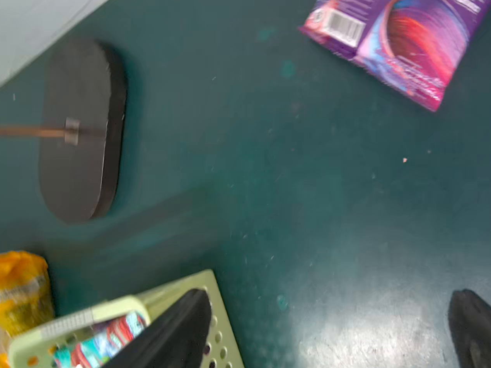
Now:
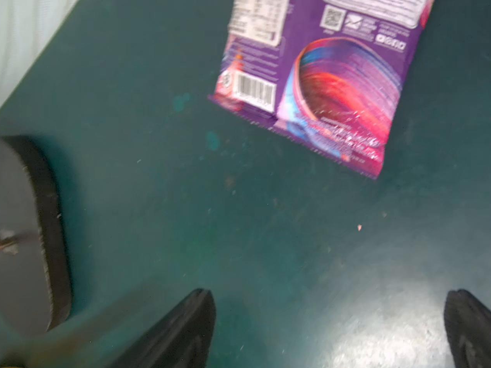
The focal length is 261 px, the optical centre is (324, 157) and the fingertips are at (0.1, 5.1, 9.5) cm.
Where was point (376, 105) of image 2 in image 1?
[446, 52]
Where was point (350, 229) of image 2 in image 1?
[395, 161]
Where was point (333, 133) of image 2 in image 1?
[404, 71]
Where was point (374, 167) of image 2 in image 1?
[433, 104]
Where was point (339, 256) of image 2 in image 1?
[380, 183]
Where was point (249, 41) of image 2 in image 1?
out of view
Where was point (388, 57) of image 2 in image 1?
[464, 15]
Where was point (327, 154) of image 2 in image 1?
[394, 87]
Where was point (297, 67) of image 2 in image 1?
[388, 11]
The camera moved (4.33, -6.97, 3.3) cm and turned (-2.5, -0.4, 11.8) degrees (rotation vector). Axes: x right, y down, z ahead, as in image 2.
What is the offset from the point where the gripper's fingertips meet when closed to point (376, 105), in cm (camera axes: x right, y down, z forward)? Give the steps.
Match in image 1: (446, 52)
Lens distortion: small
Corrected for the turn = (446, 52) rotated by (2.5, 0.4, -11.8) degrees = (425, 15)
Disparity in y = 15 - 105 = -90 px
Pixels from centre = 15 - 157 = -142 px
Depth = (focal length * move down - pixels from centre * move ahead) / disparity = (261 * (-6.97) - (-142) * 3.3) / (-90) = (-1819.17 - (-468.6)) / (-90) = -1350.57 / (-90) = 15.0 cm
Right of the camera: about 3.0 cm
Down from the camera: about -2.8 cm
Offset = (right, down, depth) - fingertips = (3.0, -2.8, 15.0) - (0.1, 5.1, 9.5) = (2.9, -7.9, 5.5) cm
Between the fingers? no
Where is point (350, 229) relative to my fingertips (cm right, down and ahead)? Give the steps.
Match in image 1: (395, 161)
Lens distortion: small
Corrected for the turn = (395, 161) rotated by (2.5, 0.4, -11.8) degrees = (395, 135)
Disparity in y = 135 - 229 = -94 px
Pixels from centre = 135 - 157 = -22 px
Depth = (focal length * move down - pixels from centre * move ahead) / disparity = (261 * (-6.97) - (-22) * 3.3) / (-94) = (-1819.17 - (-72.6)) / (-94) = -1746.57 / (-94) = 18.6 cm
Right of the camera: about 1.9 cm
Down from the camera: about 4.8 cm
Offset = (right, down, depth) - fingertips = (1.9, 4.8, 18.6) - (0.1, 5.1, 9.5) = (1.8, -0.3, 9.1) cm
Between the fingers? no
